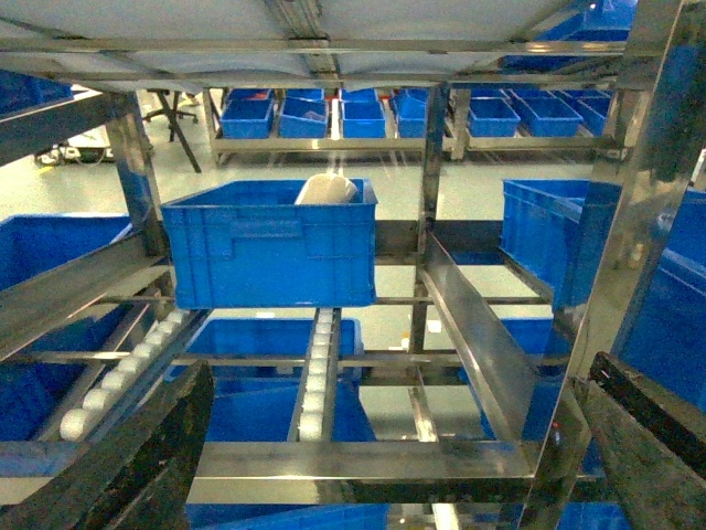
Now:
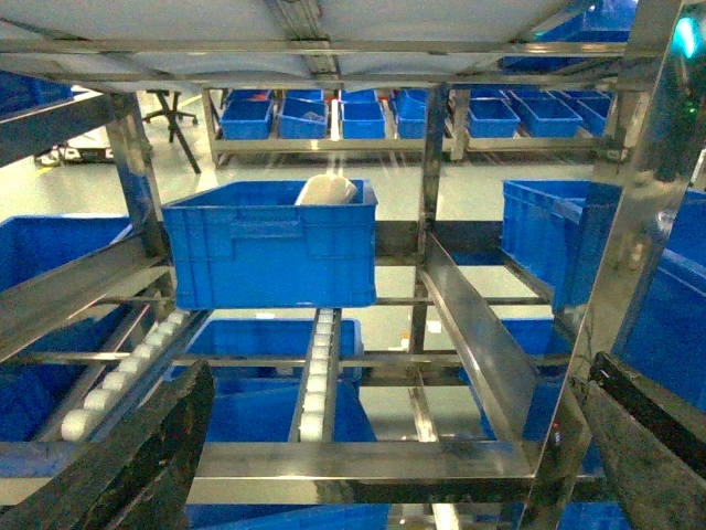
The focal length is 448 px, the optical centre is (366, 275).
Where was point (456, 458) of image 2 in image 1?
[455, 458]
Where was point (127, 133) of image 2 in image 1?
[127, 132]
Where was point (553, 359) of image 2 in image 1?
[552, 358]
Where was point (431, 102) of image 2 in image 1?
[432, 101]
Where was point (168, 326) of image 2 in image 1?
[167, 325]
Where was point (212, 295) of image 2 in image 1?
[212, 294]
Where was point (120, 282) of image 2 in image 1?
[120, 281]
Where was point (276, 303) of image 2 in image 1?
[276, 302]
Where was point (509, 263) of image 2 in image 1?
[509, 262]
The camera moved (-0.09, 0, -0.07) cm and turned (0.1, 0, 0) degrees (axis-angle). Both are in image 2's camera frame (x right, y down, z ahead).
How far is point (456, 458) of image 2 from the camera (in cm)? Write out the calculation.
Same point in image 1: (455, 458)
Lens distortion: small
Without the rotation = (455, 458) rotated by (-0.1, 0, 0) degrees = (455, 459)
Shift in x = 455 − 456 = -1 px, too small to triangulate
Estimated depth ≈ 40.2 cm
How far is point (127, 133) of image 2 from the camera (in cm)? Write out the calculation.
Same point in image 1: (127, 132)
Lens distortion: small
Without the rotation = (127, 132) rotated by (-0.1, 0, 0) degrees = (127, 133)
Shift in x = 127 − 127 = 0 px, too small to triangulate
Estimated depth ≈ 91.8 cm
